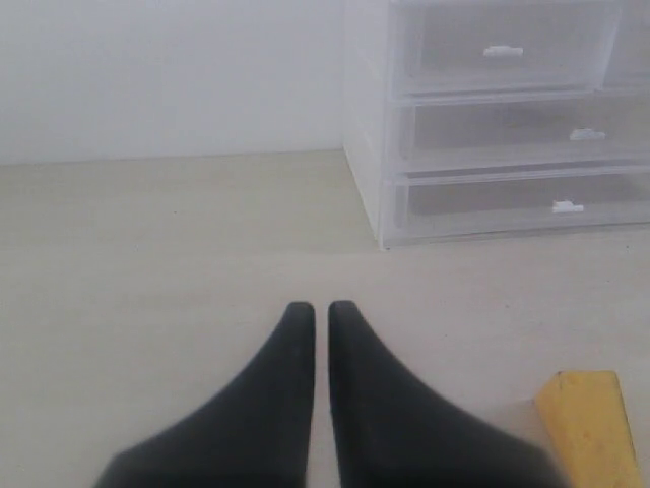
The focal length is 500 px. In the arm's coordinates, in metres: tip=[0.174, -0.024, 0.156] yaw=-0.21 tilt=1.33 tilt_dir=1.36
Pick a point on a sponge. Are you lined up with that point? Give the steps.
Sponge: at (589, 428)
Spot straight below the gripper: below the picture
Offset right in the picture: about 0.147 m
Offset up in the picture: about 0.087 m
Picture right, in the arm's axes = (cos(yaw), sin(yaw)) = (cos(-0.21), sin(-0.21)) = (0.978, -0.208)
Picture up, in the arm's axes = (-sin(yaw), cos(yaw)) = (0.208, 0.978)
Move = offset right * picture right + offset up * picture up = 0.147 * (0.978, -0.208) + 0.087 * (0.208, 0.978) = (0.162, 0.055) m
Goal = tip + move = (0.174, -0.024) + (0.162, 0.055) = (0.336, 0.031) m
Length of the move = sqrt(0.162^2 + 0.055^2) = 0.171 m
Lined up (within 0.02 m)? 0.171 >= 0.02, so no
